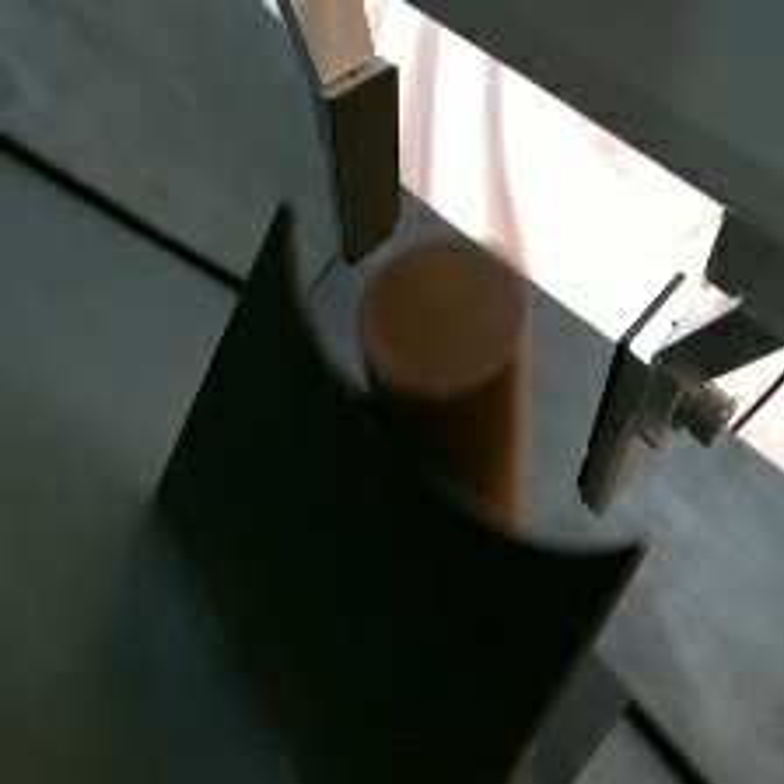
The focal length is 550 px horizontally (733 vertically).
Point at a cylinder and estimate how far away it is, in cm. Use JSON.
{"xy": [442, 327], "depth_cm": 12.4}
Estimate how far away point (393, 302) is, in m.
0.13
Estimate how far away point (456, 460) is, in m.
0.13
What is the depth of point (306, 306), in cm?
14.6
